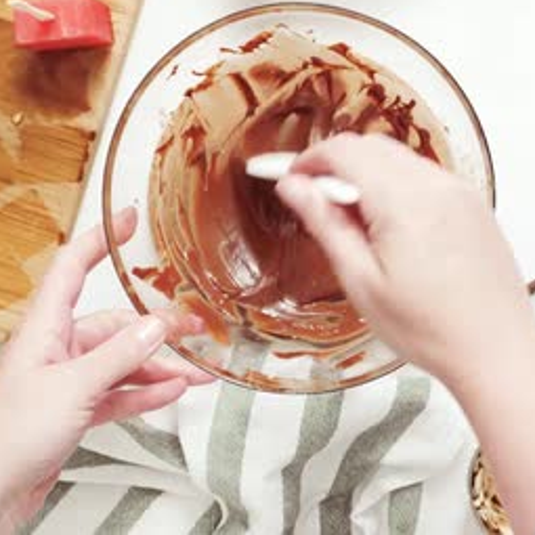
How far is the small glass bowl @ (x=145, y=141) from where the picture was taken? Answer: about 92.9 cm
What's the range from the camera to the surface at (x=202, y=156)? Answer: about 96.2 cm
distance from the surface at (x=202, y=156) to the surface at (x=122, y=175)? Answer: about 5.6 cm
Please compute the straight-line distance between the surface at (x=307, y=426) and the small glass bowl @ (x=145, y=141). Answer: about 21.1 cm
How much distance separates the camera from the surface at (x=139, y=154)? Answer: about 92.8 cm
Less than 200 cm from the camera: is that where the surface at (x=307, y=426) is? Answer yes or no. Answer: yes
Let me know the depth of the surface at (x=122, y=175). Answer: about 92.0 cm
